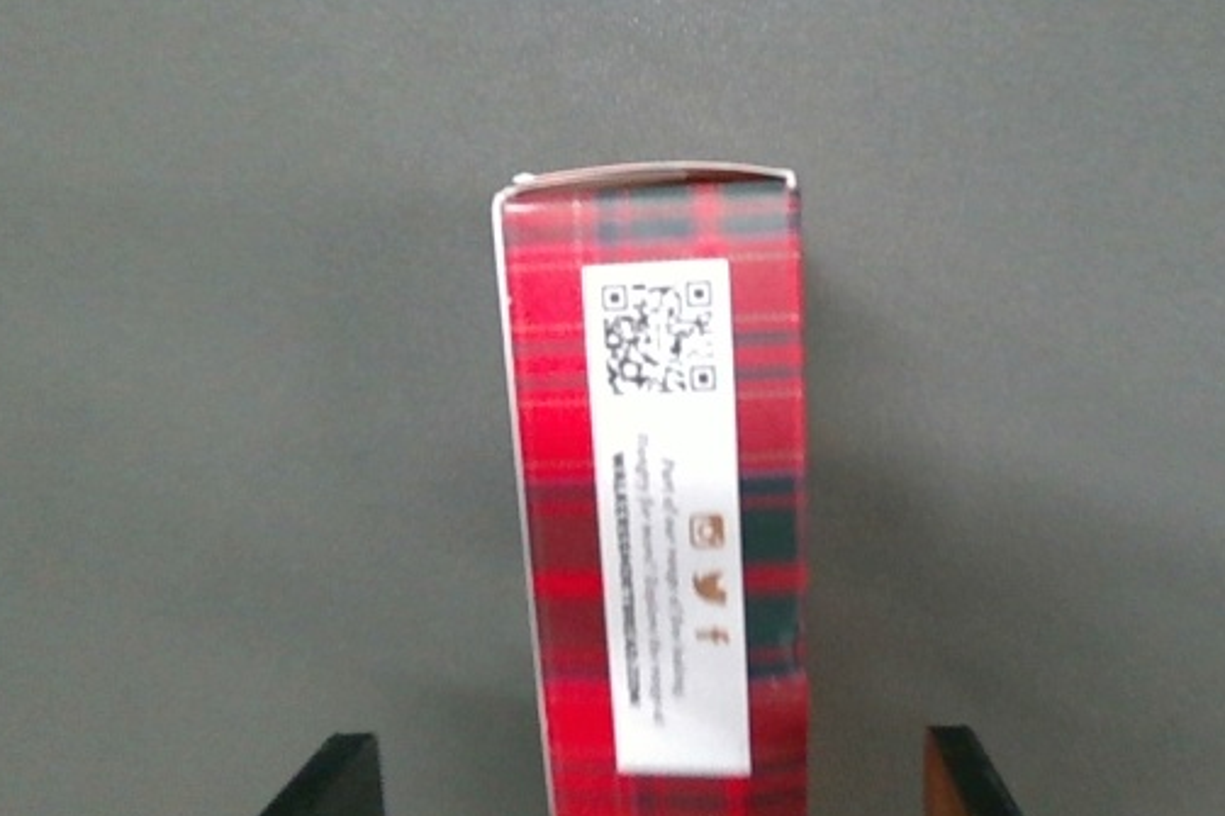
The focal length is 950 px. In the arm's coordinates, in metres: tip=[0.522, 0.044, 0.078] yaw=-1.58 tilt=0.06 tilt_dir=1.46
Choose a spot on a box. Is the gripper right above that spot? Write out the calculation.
Box: pixel (661, 568)
Going straight down, the gripper lands at: (645, 736)
Offset right in the picture ~ 0.006 m
Offset up in the picture ~ 0.036 m
Picture right, in the arm's axes = (cos(yaw), sin(yaw)) = (cos(-1.58), sin(-1.58)) = (-0.009, -1.000)
Picture up, in the arm's axes = (-sin(yaw), cos(yaw)) = (1.000, -0.009)
Move = offset right * picture right + offset up * picture up = 0.006 * (-0.009, -1.000) + 0.036 * (1.000, -0.009) = (0.036, -0.006) m
New position = tip + move = (0.522, 0.044) + (0.036, -0.006) = (0.558, 0.038) m
Distance to move = sqrt(0.036**2 + (-0.006)**2) = 0.036 m
Lined up (within 0.02 m)? 0.036 >= 0.02, so no
